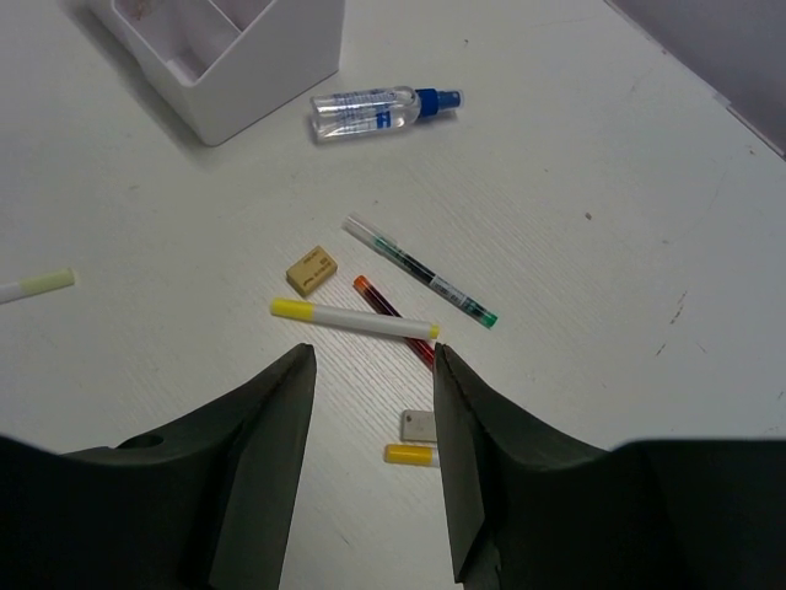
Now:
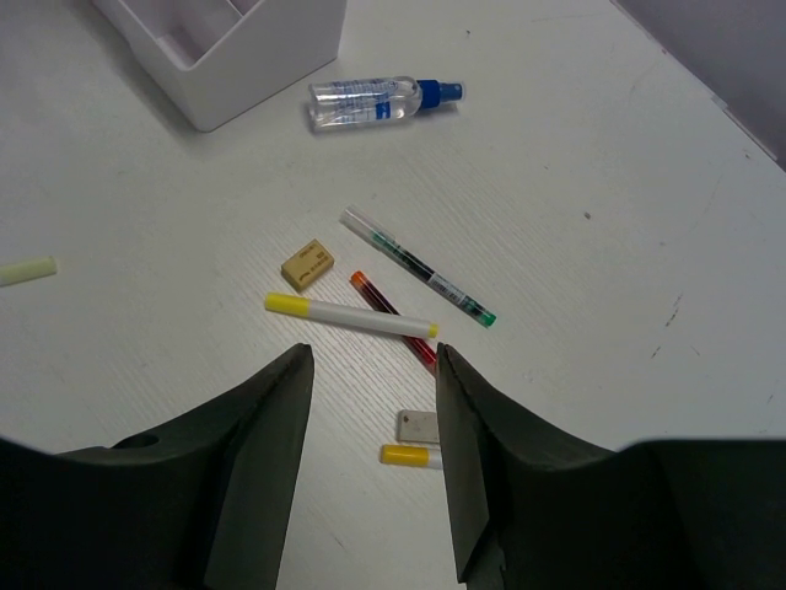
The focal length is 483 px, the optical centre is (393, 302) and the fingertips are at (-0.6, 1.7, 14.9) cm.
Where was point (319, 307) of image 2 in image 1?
[323, 311]
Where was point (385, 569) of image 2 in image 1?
[389, 566]
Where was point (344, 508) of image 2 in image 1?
[349, 506]
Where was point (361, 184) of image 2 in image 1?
[363, 192]
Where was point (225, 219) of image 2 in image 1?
[232, 228]
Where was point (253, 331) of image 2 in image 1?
[260, 335]
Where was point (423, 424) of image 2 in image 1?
[426, 424]
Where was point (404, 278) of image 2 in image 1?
[406, 281]
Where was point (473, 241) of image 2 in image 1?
[474, 244]
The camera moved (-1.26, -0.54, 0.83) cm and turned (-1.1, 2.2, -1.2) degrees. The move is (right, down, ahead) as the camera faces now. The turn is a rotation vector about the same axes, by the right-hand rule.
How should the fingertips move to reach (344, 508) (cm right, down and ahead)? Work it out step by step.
Same point in image 1: (349, 506)
Lens distortion: small
Without the rotation = (349, 506) rotated by (1.1, -2.2, 1.2) degrees = (326, 495)
Shift in x = 326 − 344 = -18 px
Pixels from centre = 326 − 393 = -67 px
Depth = (focal length × move right − pixels from centre × move ahead) ÷ shift = (483 × (-1.26) − (-67) × 0.83) ÷ (-18) = (-608.58 − (-55.61)) ÷ (-18) = -552.97 ÷ (-18) = 30.7 cm
Right of the camera = (x − centre x) × depth ÷ focal length = (344 − 393) × 30.7 ÷ 483 = -3.1 cm
Down from the camera = (y − centre y) × depth ÷ focal length = (508 − 302) × 30.7 ÷ 483 = 13.1 cm
From the fingertips = (right, down, depth) − fingertips = (-3.1, 13.1, 30.7) − (-0.6, 1.7, 14.9) = (-2.5, 11.4, 15.8) cm
Would the fingertips close on that exact spot? no
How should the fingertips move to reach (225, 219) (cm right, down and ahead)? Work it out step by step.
Same point in image 1: (232, 228)
Lens distortion: small
Without the rotation = (232, 228) rotated by (1.1, -2.2, 1.2) degrees = (212, 214)
Shift in x = 212 − 225 = -13 px
Pixels from centre = 212 − 393 = -181 px
Depth = (focal length × move right − pixels from centre × move ahead) ÷ shift = (483 × (-1.26) − (-181) × 0.83) ÷ (-13) = (-608.58 − (-150.23)) ÷ (-13) = -458.35 ÷ (-13) = 35.3 cm
Right of the camera = (x − centre x) × depth ÷ focal length = (225 − 393) × 35.3 ÷ 483 = -12.3 cm
Down from the camera = (y − centre y) × depth ÷ focal length = (219 − 302) × 35.3 ÷ 483 = -6.1 cm
From the fingertips = (right, down, depth) − fingertips = (-12.3, -6.1, 35.3) − (-0.6, 1.7, 14.9) = (-11.7, -7.8, 20.4) cm
Would the fingertips close on that exact spot? no
